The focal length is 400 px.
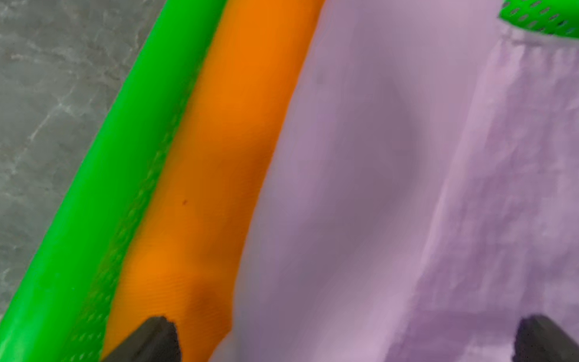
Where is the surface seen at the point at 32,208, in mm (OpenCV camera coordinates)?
(-129, 10, 224)

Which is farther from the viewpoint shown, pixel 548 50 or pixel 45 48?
pixel 45 48

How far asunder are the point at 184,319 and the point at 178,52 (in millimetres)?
87

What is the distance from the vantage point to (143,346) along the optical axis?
0.097 metres

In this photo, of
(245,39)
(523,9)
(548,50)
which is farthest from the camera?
(523,9)

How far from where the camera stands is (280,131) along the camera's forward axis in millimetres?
142

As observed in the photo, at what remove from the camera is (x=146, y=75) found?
0.141 meters

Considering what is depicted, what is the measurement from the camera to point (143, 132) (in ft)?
0.469

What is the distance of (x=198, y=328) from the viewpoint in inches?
5.85

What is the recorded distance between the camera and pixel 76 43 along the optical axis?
0.730 ft

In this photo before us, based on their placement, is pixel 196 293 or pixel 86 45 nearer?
pixel 196 293

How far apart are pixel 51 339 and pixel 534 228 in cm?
17.6

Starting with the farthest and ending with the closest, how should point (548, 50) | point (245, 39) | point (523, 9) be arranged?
point (523, 9) → point (548, 50) → point (245, 39)

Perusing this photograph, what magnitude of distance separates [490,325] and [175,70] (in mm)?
151

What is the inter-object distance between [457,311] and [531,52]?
0.112 metres

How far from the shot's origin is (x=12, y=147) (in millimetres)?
220

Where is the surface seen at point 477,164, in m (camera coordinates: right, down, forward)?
(0.084, -0.007, 0.168)

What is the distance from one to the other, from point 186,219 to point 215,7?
7.4 centimetres

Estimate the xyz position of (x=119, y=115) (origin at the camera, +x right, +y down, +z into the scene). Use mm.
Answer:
(-56, -22, 139)

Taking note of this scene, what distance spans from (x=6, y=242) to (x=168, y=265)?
4.79 inches

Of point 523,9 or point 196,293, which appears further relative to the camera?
point 523,9

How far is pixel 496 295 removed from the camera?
0.159 meters

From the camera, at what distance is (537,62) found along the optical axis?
161 millimetres
